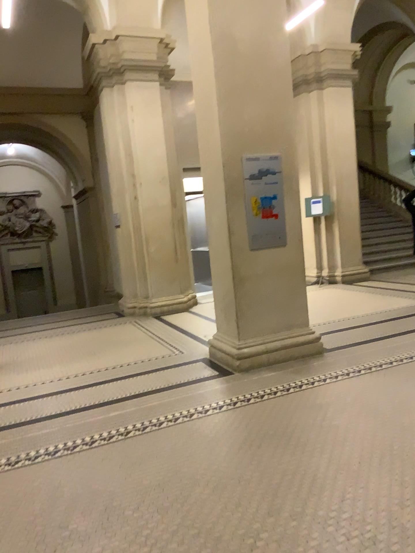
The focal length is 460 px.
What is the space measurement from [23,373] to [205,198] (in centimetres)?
268

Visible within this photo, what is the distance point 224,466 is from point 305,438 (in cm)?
60

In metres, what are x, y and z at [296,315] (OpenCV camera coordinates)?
(0.93, 0.47, 4.75)

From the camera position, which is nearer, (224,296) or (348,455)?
(348,455)

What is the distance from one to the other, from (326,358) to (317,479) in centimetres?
217

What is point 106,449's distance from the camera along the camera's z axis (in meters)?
3.10

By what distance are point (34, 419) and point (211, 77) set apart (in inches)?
133

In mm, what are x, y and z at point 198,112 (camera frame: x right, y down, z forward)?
(-74, -1524, 4418)

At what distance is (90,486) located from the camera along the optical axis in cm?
266

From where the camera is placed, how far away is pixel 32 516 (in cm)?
241

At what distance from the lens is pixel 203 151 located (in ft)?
14.7

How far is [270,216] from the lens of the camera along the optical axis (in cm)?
457

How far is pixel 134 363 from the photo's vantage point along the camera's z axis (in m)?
4.91

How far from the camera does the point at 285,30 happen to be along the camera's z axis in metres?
4.48

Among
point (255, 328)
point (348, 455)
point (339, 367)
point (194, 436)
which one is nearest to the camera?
point (348, 455)

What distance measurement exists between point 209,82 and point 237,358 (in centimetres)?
266

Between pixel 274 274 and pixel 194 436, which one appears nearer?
pixel 194 436

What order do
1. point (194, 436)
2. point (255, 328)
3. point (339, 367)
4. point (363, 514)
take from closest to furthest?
point (363, 514) < point (194, 436) < point (339, 367) < point (255, 328)

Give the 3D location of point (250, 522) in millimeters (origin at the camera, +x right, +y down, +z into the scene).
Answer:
(213, 1215, 2207)

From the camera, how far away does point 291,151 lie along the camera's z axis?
4.66 meters

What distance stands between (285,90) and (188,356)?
9.56ft

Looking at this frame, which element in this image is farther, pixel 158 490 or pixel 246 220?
pixel 246 220

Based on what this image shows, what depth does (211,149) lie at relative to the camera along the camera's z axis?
4.45 m
